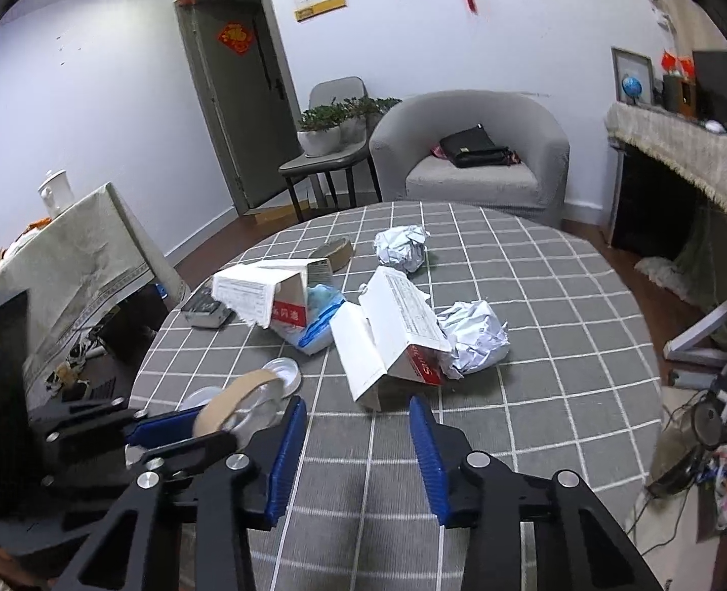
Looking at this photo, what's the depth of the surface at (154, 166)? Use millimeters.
1653mm, roughly.
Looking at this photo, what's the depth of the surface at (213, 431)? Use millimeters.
141mm, roughly.
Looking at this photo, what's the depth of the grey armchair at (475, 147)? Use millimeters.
1128mm, roughly.
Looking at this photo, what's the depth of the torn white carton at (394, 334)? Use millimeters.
169mm, roughly.
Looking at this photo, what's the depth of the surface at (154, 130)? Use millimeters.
1570mm, roughly.
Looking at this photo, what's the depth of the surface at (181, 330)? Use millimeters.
297mm, roughly.
